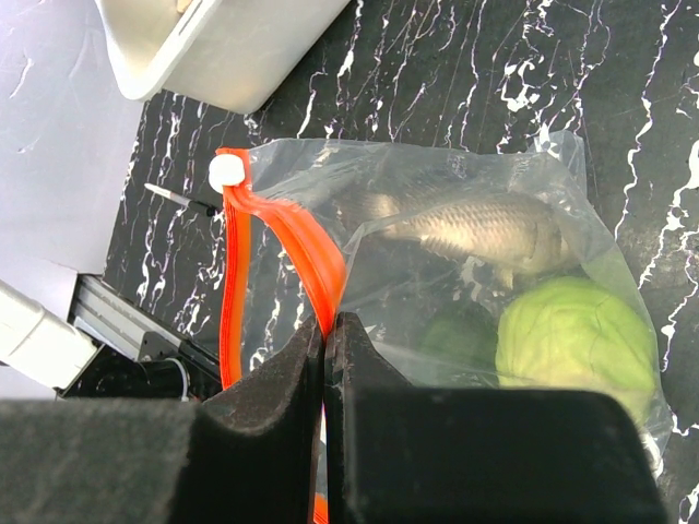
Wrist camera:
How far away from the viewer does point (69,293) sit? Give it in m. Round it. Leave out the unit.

0.76

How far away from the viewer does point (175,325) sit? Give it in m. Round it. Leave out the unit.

0.61

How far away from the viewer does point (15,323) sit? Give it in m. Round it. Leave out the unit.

0.41

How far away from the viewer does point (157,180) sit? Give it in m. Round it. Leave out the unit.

0.67

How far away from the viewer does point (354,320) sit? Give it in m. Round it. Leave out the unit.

0.14

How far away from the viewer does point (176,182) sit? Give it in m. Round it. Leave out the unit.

0.64

